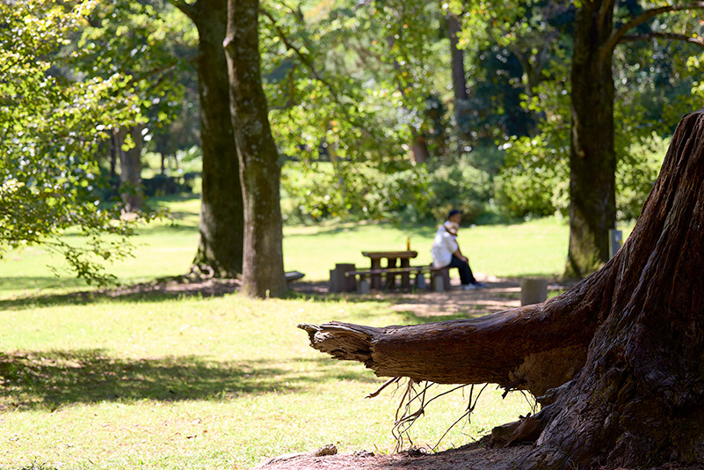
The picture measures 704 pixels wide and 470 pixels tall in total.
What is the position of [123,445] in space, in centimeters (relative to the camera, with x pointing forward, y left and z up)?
(638, 174, -160)

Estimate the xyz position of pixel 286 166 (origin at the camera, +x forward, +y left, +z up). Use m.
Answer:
(19.98, 1.58, 1.64)

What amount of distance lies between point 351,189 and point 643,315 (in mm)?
13772

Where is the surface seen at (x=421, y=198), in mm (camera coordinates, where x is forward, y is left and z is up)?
(17600, -1477, 776)

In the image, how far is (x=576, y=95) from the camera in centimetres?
1527

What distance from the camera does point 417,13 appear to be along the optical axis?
17.6 metres

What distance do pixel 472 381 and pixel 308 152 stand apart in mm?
13902

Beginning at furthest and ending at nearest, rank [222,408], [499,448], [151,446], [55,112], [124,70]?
[124,70] > [55,112] > [222,408] > [151,446] > [499,448]

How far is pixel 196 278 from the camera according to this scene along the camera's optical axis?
664 inches

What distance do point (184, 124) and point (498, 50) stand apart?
2328cm

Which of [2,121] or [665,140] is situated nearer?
[2,121]

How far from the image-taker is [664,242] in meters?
4.15

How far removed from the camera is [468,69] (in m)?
39.9

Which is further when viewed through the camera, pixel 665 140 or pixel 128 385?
pixel 665 140

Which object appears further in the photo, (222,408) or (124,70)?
(124,70)

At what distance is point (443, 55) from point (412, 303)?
31.3 meters

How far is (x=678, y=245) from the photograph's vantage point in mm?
4110

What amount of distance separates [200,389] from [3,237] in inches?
101

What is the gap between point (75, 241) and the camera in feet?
99.3

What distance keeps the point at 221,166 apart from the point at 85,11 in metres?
7.44

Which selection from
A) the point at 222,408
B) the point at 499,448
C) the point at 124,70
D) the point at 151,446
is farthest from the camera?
the point at 124,70

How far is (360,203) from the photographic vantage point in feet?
57.9

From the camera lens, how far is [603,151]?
15.2m
